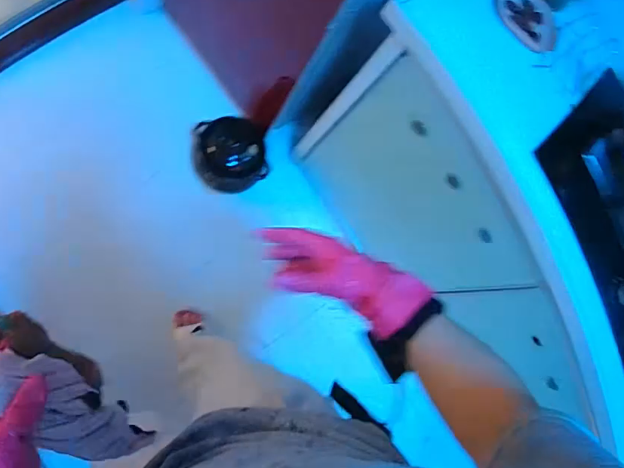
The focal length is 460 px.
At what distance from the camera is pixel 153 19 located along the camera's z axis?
4.082 feet

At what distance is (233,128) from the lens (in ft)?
3.998

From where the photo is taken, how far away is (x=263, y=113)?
122.1 centimetres

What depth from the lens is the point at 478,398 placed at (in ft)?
1.305

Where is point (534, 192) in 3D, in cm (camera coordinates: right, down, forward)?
(36.3, -6.6, 68.3)

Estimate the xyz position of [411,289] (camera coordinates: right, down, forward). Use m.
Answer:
(0.105, 0.056, 0.474)

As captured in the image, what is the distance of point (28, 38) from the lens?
1.424 m

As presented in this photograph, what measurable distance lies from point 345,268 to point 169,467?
10.94 inches

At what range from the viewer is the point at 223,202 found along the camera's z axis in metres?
1.276

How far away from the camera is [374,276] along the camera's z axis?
48.2 centimetres

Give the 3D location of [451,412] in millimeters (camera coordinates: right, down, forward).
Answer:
(141, 166, 409)

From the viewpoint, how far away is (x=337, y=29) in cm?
81.6

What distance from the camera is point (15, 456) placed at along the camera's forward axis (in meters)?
0.298
